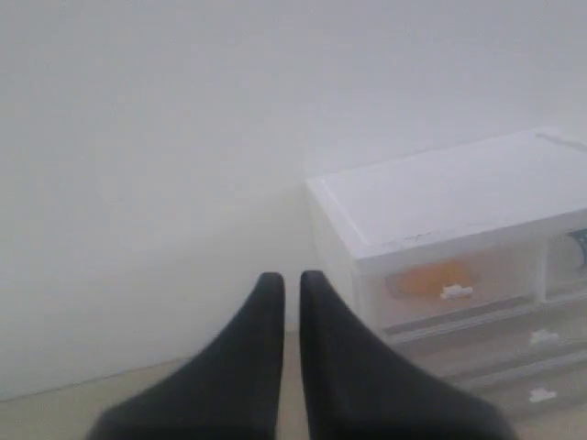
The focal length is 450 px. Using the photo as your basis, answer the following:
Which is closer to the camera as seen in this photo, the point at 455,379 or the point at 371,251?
the point at 371,251

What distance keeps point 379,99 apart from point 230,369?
1.847 feet

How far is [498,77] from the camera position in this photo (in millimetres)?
609

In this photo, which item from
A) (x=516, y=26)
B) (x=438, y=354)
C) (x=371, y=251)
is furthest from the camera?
(x=516, y=26)

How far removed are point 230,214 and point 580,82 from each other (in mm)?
515

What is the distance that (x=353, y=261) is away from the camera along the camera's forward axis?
39.0 centimetres

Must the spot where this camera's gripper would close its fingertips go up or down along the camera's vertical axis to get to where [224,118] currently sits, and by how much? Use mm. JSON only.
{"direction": "up", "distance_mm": 134}

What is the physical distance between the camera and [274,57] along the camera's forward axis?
1.819ft

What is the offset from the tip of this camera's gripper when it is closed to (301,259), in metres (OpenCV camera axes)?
(0.012, 0.055, 0.532)

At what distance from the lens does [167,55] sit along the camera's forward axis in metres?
0.535

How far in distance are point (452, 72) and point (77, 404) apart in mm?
659

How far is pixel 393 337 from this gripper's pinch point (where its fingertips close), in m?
0.341

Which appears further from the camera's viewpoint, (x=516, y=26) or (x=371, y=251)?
(x=516, y=26)

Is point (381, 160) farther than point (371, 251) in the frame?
Yes

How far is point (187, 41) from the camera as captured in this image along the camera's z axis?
0.534 meters

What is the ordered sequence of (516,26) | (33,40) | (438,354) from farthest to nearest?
(516,26), (33,40), (438,354)

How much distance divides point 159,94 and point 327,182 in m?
0.236

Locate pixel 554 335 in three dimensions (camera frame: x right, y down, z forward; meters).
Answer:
(0.259, 0.134, 0.451)

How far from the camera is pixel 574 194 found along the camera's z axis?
0.438 metres

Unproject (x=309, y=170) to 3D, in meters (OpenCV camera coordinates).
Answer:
(0.024, -0.040, 0.611)

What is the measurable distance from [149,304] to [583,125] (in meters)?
0.667

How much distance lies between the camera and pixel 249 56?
1.803 feet

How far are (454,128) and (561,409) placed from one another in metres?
0.355

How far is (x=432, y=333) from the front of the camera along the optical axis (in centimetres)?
43.5

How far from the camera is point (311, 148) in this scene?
0.602 metres

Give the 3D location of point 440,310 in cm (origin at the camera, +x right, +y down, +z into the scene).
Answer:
(14.1, 10.5, 43.2)

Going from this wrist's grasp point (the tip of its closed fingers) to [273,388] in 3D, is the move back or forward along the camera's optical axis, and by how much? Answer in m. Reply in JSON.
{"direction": "back", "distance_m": 0.056}
